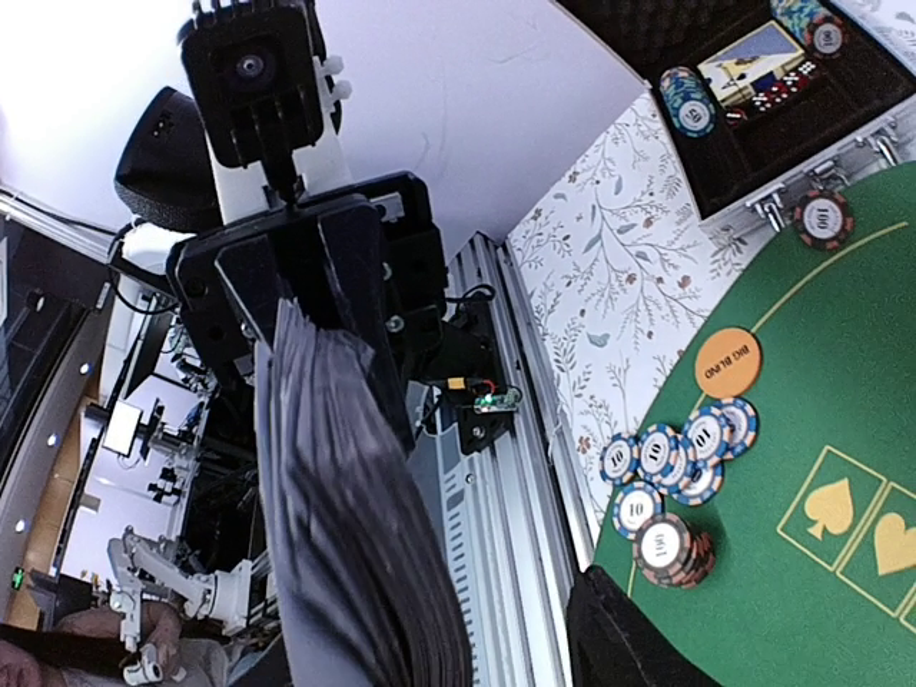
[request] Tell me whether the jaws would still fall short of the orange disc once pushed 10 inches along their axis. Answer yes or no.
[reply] no
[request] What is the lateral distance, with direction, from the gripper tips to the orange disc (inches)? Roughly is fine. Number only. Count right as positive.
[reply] +7
